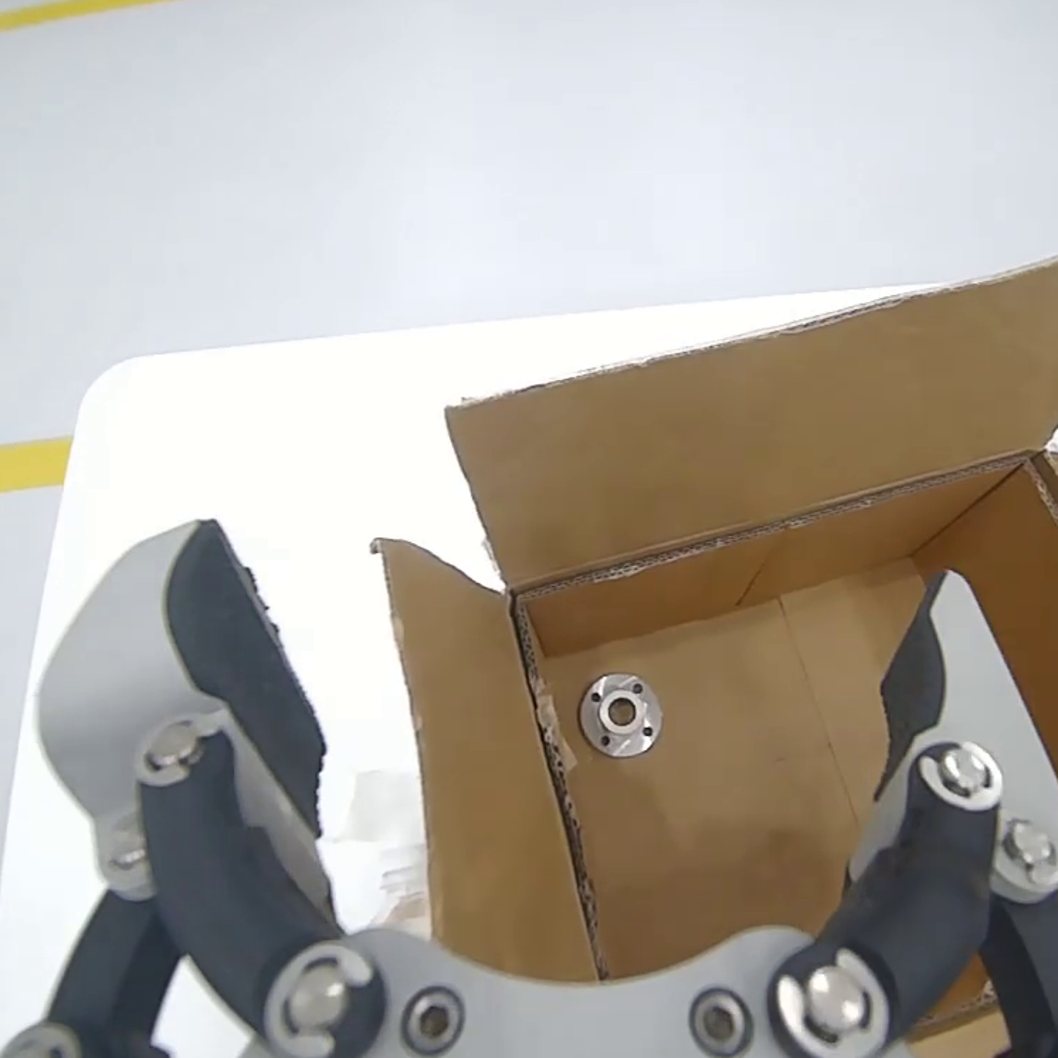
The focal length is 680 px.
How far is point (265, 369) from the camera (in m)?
0.583
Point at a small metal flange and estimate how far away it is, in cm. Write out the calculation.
Location: (617, 714)
Endpoints: (620, 674), (620, 758)
Span in the image = 758 - 674 = 84 px
Physical span: about 5.7 cm
Distance from the camera = focal length * physical span / span in the image = 680 * 5.7 / 84 = 46.1 cm
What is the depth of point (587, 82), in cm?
158.1
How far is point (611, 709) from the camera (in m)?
0.474
